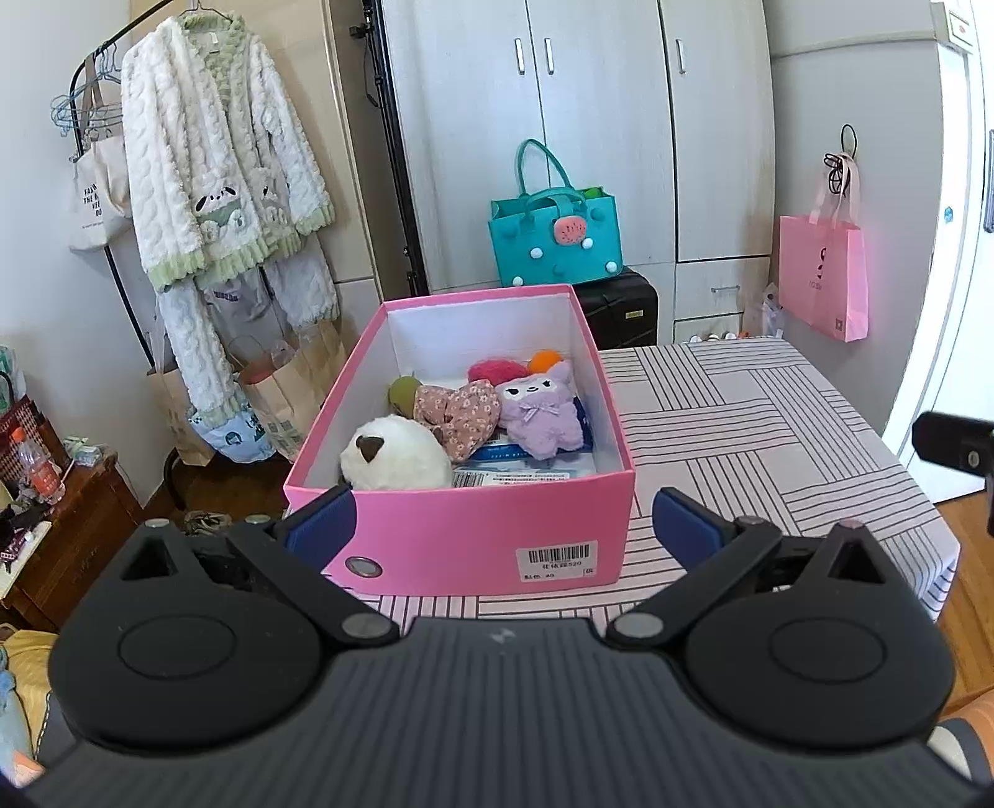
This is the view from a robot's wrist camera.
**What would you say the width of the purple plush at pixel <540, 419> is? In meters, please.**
0.066

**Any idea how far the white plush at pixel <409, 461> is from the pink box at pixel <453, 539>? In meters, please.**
0.078

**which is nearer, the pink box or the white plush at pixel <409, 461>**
pink box

